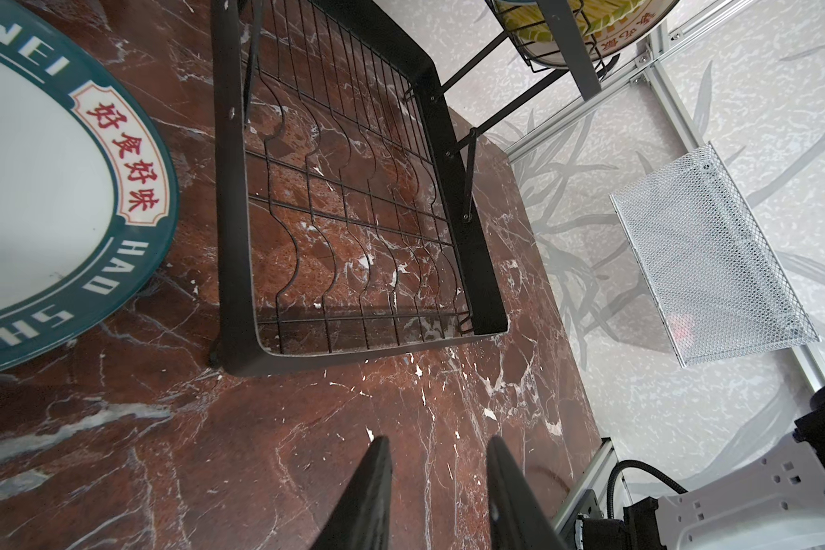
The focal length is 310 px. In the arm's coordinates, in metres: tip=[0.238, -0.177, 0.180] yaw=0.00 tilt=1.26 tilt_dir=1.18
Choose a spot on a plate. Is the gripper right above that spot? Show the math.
Plate: pixel (88, 184)
Spot straight below the gripper: (226, 481)
Offset right in the picture ≈ -0.124 m
Offset up in the picture ≈ 0.132 m
Picture right, in the arm's axes = (cos(yaw), sin(yaw)) = (cos(0.00), sin(0.00)) = (1.000, 0.000)
Picture up, in the arm's axes = (-sin(yaw), cos(yaw)) = (0.000, 1.000)
Move = offset right × picture right + offset up × picture up = -0.124 × (1.000, 0.000) + 0.132 × (0.000, 1.000) = (-0.124, 0.132) m
Goal = tip + move = (0.238, -0.177) + (-0.124, 0.132) = (0.114, -0.045) m
Length of the move = √((-0.124)² + 0.132²) = 0.181 m
Lined up (within 0.02 m)? 0.181 ≥ 0.02, so no
